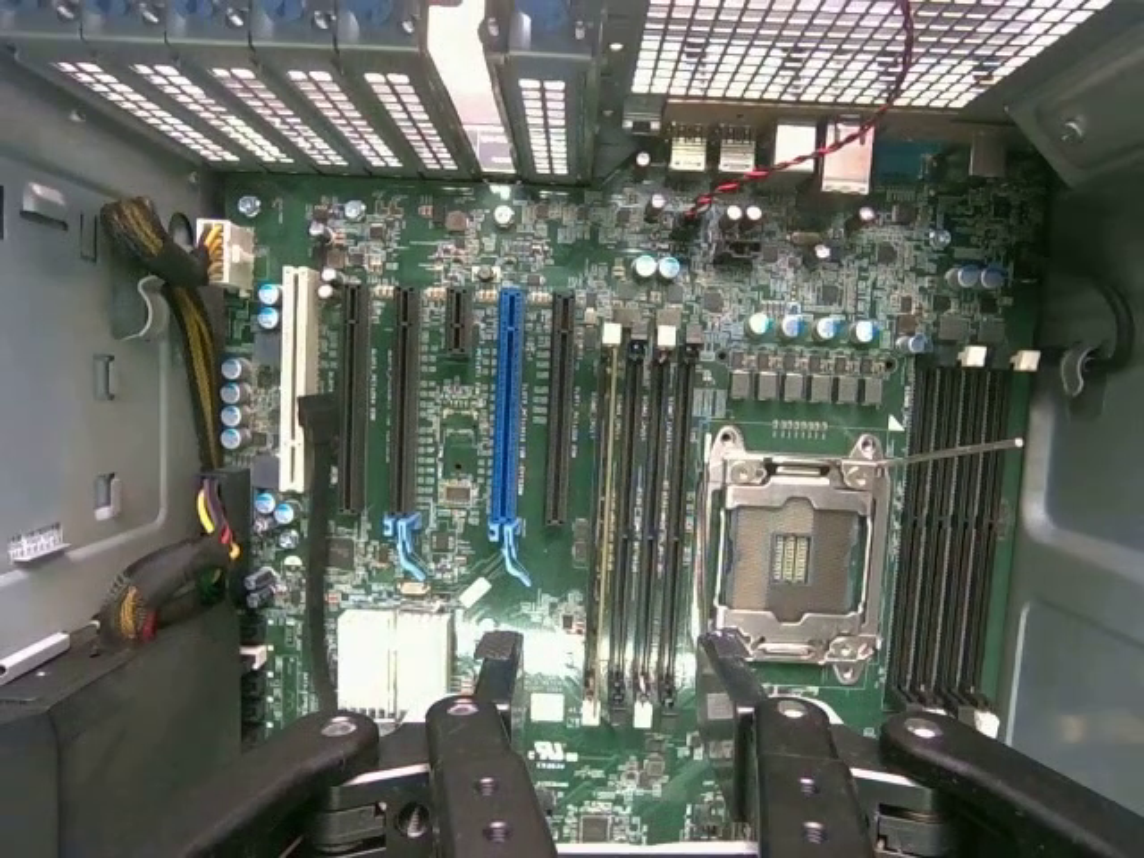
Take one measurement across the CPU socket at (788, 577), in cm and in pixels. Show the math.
True size ≈ 8.4 cm
Endpoints: (782, 660), (799, 454)
Apparent size = √((799 − 782)² + (660 − 454)²) = 207 px
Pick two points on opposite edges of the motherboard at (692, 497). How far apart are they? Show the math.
True size ≈ 30.8 cm
Endpoints: (256, 517), (1018, 483)
Apparent size = √((1018 − 256)² + (517 − 483)²) = 763 px
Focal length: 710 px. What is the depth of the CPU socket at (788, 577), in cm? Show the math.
Distance from the camera = focal length × true size ÷ apparent size = 710 × 8.4 ÷ 207 = 28.8 cm
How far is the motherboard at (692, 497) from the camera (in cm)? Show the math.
Distance from the camera = focal length × true size ÷ apparent size = 710 × 30.8 ÷ 763 = 28.7 cm
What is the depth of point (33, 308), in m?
0.19
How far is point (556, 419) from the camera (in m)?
0.28
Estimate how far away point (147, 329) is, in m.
0.23
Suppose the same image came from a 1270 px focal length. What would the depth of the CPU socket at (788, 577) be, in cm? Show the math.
Distance from the camera = focal length × true size ÷ apparent size = 1270 × 8.4 ÷ 207 = 51.5 cm
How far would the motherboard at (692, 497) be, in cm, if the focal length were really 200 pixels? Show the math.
Distance from the camera = focal length × true size ÷ apparent size = 200 × 30.8 ÷ 763 = 8.1 cm
